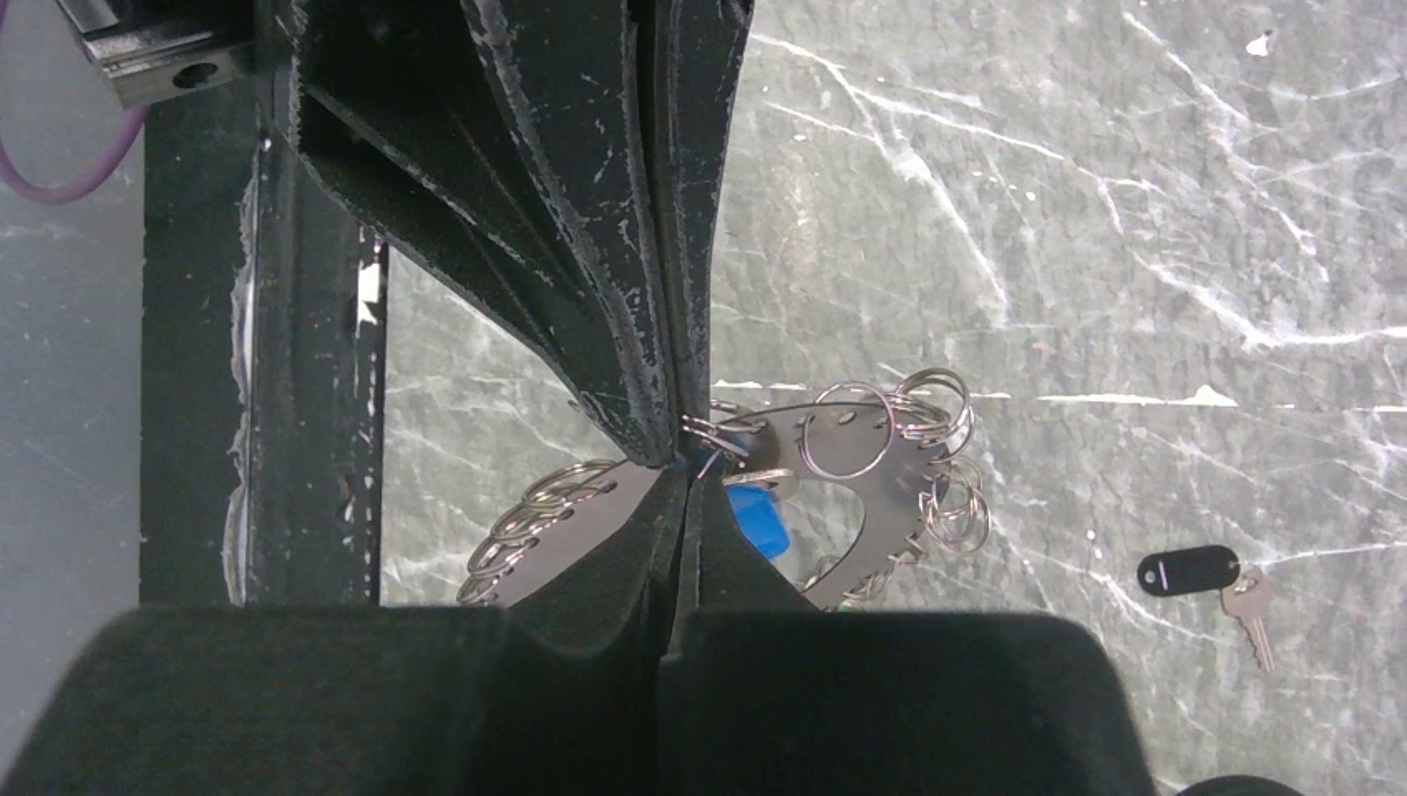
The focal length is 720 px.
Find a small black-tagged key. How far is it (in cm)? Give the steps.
Location: (1188, 571)
Edges: (1138, 578), (1238, 564)
Apparent size = sqrt((1238 - 1138)**2 + (578 - 564)**2) = 101 px
True size ~ 5.0 cm
Depth = focal length * true size / apparent size = 720 * 5.0 / 101 = 35.6 cm
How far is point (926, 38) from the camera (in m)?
0.36
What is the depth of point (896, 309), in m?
0.36
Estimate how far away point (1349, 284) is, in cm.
36.1
